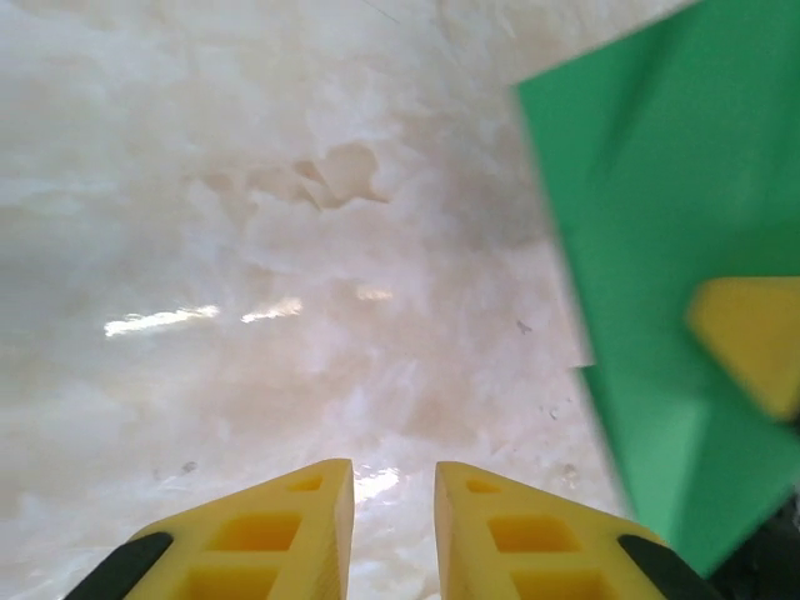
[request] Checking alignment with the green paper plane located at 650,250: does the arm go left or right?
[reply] right
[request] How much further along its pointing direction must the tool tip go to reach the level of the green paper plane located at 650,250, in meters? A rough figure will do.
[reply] 0.06 meters
